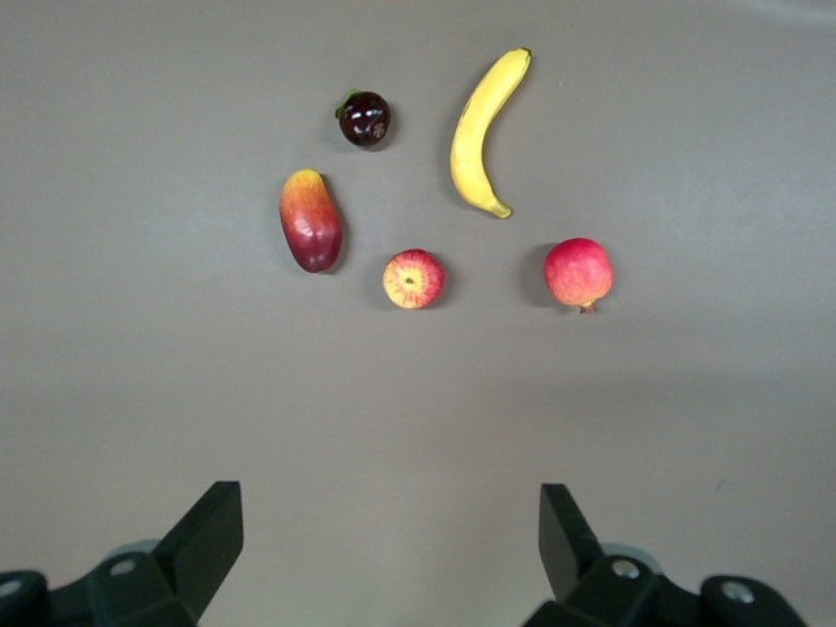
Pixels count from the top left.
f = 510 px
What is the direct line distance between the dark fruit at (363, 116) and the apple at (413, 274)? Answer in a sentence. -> The distance of the dark fruit at (363, 116) from the apple at (413, 274) is about 7.4 in.
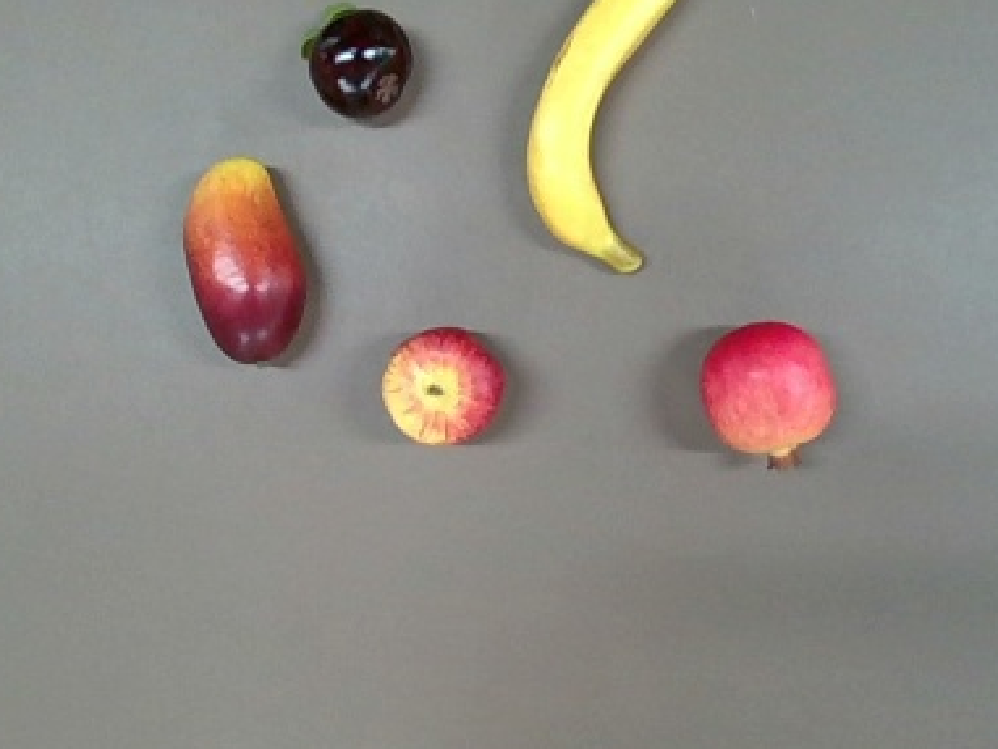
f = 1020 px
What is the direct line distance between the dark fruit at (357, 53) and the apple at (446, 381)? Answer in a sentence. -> The distance of the dark fruit at (357, 53) from the apple at (446, 381) is about 7.6 in.
